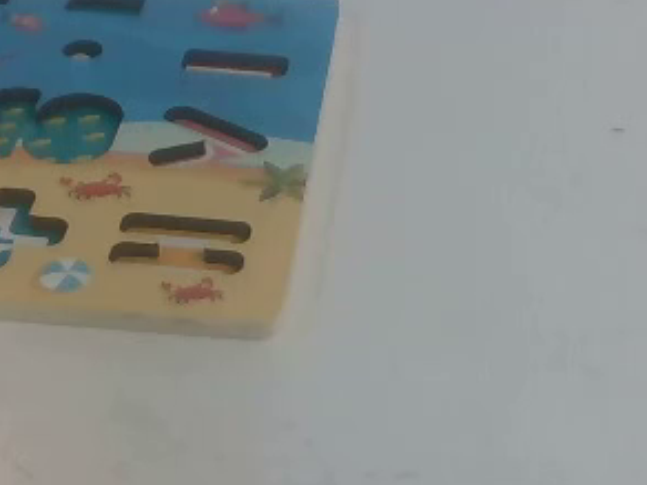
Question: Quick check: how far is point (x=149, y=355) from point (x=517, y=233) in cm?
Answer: 10.7 cm.

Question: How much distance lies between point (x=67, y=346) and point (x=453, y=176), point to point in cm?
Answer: 12.5 cm.

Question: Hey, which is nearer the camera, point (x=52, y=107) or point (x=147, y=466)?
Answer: Point (x=147, y=466).

